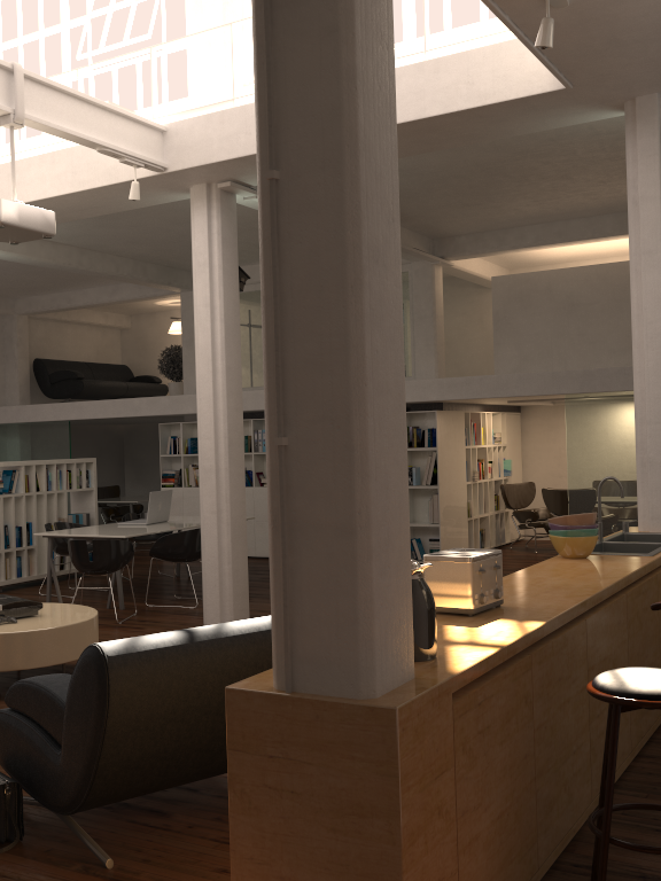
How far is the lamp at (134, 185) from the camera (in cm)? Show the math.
Opposite edges: (134, 165), (134, 200)
True size ≈ 36.2 cm
Size in pixels = 200 − 165 = 35 px
Focal length ≈ 1020 px
Distance = focal length × true size / size in pixels = 1020 × 36.2 / 35 = 1055.0 cm
